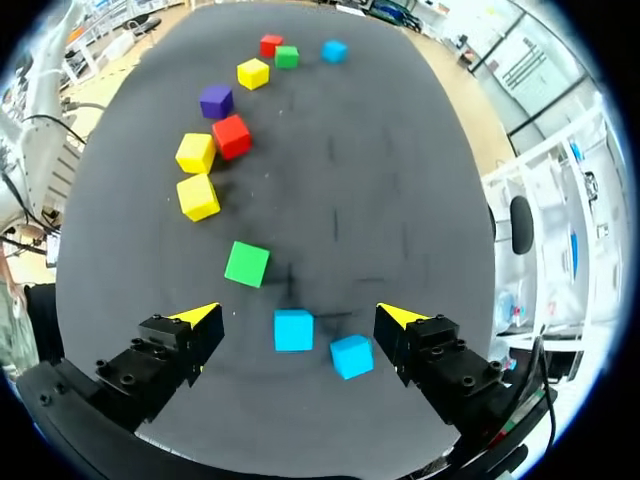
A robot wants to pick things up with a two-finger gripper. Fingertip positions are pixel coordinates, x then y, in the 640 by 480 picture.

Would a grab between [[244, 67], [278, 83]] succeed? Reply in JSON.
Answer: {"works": true}

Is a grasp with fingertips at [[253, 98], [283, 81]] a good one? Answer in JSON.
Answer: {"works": false, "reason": "misses"}

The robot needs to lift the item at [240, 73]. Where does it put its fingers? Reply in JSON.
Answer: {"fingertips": [[233, 89], [271, 69]]}

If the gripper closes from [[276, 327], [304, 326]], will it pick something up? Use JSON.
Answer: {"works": false, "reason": "too_narrow"}

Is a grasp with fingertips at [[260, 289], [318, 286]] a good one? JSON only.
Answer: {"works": false, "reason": "misses"}

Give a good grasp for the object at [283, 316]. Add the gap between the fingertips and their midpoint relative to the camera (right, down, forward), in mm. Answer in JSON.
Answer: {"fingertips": [[261, 327], [319, 325]], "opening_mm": 52, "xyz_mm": [-15, 83, 174]}

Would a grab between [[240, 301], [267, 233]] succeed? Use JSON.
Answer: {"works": true}

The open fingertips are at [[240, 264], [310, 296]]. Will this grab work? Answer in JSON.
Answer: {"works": false, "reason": "finger_hits_object"}

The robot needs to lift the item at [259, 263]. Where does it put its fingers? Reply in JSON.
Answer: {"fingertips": [[222, 257], [277, 274]]}

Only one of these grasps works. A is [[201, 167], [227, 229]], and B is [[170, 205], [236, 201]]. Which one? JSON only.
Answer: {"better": "B", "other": "blocked"}

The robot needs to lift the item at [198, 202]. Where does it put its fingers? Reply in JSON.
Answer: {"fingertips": [[178, 211], [227, 191]]}

